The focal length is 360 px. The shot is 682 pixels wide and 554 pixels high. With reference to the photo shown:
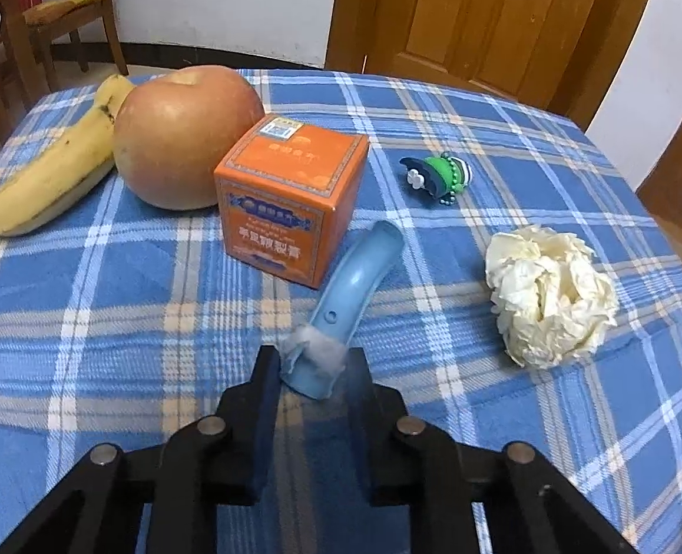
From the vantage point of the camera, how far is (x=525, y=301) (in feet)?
0.393

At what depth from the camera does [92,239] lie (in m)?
0.141

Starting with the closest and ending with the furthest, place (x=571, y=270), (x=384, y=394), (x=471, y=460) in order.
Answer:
(x=471, y=460) < (x=384, y=394) < (x=571, y=270)

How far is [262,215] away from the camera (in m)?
0.122

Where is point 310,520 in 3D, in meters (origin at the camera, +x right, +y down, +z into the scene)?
(-0.009, 0.079, 0.098)

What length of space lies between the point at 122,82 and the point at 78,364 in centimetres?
17.2

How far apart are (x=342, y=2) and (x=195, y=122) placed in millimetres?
1190

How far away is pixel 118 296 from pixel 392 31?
1466 millimetres

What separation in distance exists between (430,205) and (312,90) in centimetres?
13.1

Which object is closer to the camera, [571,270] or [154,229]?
[571,270]

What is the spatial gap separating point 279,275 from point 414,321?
0.059 m

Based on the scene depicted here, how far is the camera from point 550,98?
114.1cm

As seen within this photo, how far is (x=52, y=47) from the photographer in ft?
3.864

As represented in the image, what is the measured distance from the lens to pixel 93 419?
0.099 metres

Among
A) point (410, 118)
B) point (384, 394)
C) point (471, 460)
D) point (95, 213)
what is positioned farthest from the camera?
point (410, 118)

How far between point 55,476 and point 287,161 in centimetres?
14.2

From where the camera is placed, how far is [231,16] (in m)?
1.073

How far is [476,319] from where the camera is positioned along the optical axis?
155 millimetres

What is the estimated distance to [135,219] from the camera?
0.499 feet

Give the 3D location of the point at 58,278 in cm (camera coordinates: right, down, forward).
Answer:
(-12.6, 0.2, 12.6)

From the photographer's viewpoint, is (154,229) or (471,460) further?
(154,229)

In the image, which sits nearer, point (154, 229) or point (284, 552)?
point (284, 552)

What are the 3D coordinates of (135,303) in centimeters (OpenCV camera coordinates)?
(-8.2, 1.1, 12.9)
